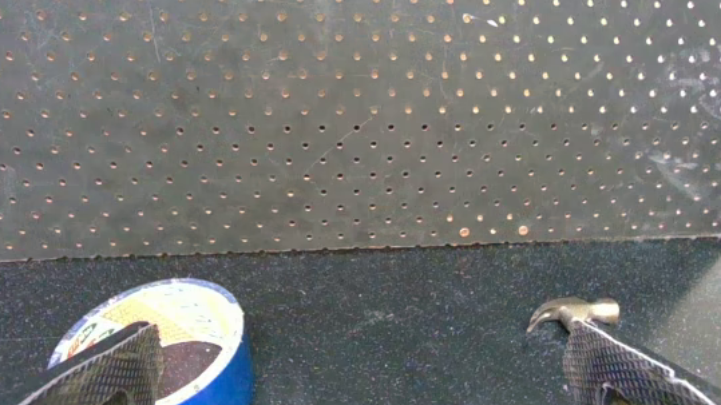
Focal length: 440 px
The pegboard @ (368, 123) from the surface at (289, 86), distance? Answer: Approximately 6.6 centimeters.
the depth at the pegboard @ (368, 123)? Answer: The pegboard @ (368, 123) sits about 34.0 centimeters away.
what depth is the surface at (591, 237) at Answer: I'd say 40.0 centimeters.
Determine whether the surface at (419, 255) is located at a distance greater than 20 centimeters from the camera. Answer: Yep.
